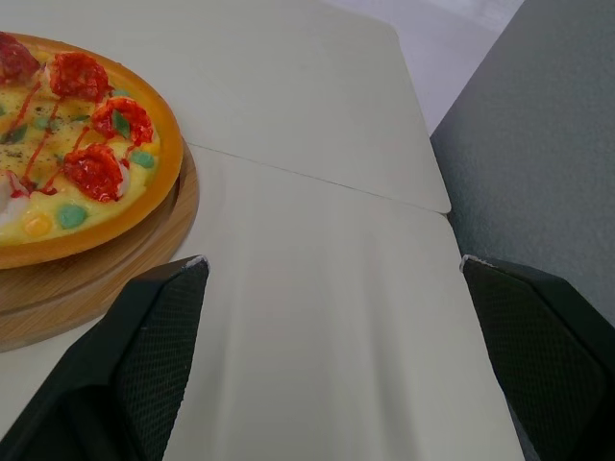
How far into the scene is the grey panel located at (538, 145), counting from the camera? Tell me briefly.
28.4 centimetres.
How far back from the lens is the pizza located at (66, 181)? Tell me briefly.
Roughly 17.9 centimetres.
From the camera, how far is the spot at (589, 124)? Tell me briefly.
Depth: 24.4 centimetres.
Checking: how far is the spot at (135, 254) from my camera right now? Tell me briefly.
Estimated at 19.5 centimetres.
dist the grey panel located at (538, 145) to the pizza located at (66, 181)? Tell me briefly.
That's roughly 31.2 centimetres.
How far away does the spot at (512, 188) sit from the point where this was shot? Tell me briefly.
I'd estimate 30.2 centimetres.
Is the spot at (368, 301) more remote from the camera than the spot at (134, 174)? Return a boolean.
True
